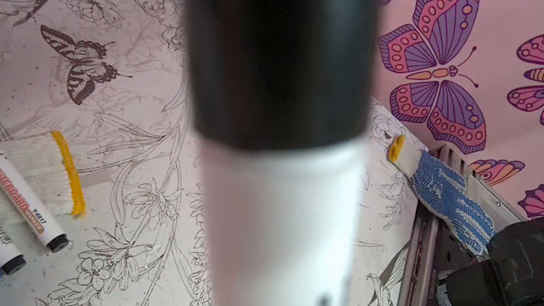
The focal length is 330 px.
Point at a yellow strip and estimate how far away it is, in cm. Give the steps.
Pixel: (58, 135)
Edge pixels: (58, 131), (80, 216)
Apparent size = √((80 - 58)² + (216 - 131)²) = 88 px
True size ≈ 6.8 cm
Depth = focal length × true size / apparent size = 330 × 6.8 / 88 = 25.5 cm
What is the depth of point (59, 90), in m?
0.30
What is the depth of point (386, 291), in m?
0.38
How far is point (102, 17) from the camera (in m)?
0.36
